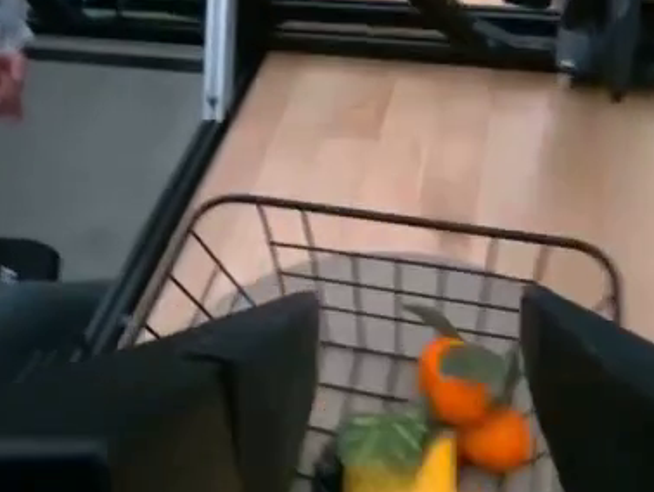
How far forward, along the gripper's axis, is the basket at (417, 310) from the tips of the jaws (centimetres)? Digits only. 25.0
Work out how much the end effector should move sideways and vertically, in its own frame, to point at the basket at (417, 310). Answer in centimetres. 2.6 to the right and 13.7 down
